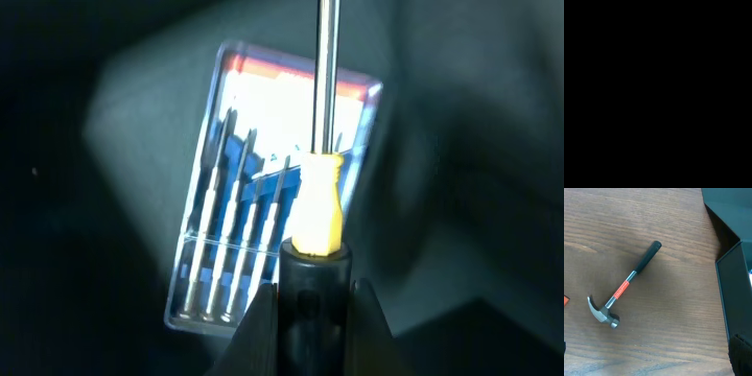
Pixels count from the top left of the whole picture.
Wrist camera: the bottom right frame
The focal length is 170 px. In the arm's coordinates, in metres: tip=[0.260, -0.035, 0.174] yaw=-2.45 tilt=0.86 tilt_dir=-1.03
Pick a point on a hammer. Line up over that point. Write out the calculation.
Hammer: pixel (626, 283)
Going straight down, the gripper lands at: (626, 348)
Error right in the image ~ -0.007 m
Error up in the image ~ 0.102 m
Image right, in the arm's axes = (cos(yaw), sin(yaw)) = (cos(-2.45), sin(-2.45)) = (-0.770, -0.638)
Image up, in the arm's axes = (-sin(yaw), cos(yaw)) = (0.638, -0.770)
Move = error right * image right + error up * image up = -0.007 * (-0.770, -0.638) + 0.102 * (0.638, -0.770) = (0.070, -0.074) m
Goal = tip + move = (0.260, -0.035) + (0.070, -0.074) = (0.330, -0.109) m
Distance to move = sqrt(0.070**2 + (-0.074)**2) = 0.102 m
Lined up already (within 0.02 m)? 0.102 >= 0.02, so no
